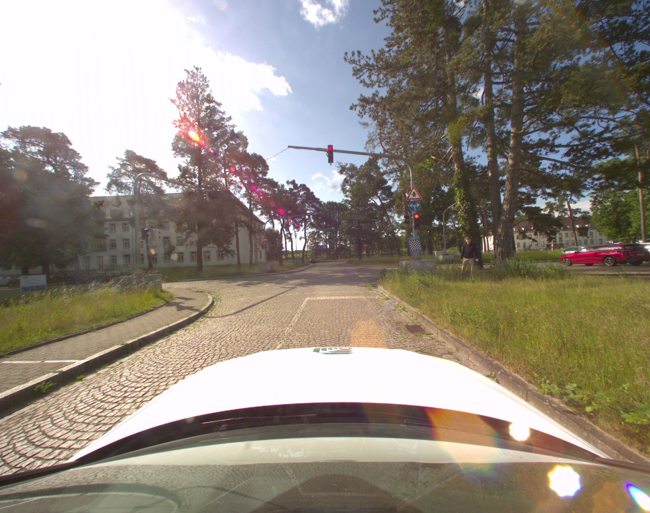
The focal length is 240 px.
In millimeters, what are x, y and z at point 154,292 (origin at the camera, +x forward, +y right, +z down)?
(10481, -7533, 1579)

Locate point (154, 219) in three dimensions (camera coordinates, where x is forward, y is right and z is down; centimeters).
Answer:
(4376, -3147, -640)

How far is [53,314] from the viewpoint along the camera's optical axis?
587cm

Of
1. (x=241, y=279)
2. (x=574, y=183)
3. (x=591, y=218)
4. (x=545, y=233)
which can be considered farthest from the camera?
(x=591, y=218)

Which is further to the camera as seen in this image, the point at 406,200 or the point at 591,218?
the point at 591,218

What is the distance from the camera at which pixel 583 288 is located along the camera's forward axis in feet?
20.5

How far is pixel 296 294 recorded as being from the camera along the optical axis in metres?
10.1

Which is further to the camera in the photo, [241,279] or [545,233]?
[545,233]

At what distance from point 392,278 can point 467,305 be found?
4777 mm

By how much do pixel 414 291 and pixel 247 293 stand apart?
8039 mm

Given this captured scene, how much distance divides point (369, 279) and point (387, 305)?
744 cm

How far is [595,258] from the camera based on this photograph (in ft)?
53.6

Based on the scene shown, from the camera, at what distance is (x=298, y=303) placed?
804cm

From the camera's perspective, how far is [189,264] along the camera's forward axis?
5302 cm

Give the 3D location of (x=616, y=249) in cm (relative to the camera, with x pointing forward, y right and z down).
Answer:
(1521, 1796, -33)

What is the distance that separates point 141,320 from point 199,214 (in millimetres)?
24467

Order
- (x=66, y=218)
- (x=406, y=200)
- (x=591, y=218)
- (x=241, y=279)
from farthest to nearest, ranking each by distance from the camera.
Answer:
(x=591, y=218)
(x=66, y=218)
(x=241, y=279)
(x=406, y=200)

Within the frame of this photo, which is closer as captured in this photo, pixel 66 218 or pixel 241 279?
pixel 241 279

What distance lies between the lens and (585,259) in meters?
17.0

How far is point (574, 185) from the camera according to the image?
12662 mm

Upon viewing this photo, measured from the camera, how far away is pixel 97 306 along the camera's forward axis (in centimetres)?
663

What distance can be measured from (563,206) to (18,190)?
109123 mm

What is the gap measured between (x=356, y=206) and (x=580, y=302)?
130 feet
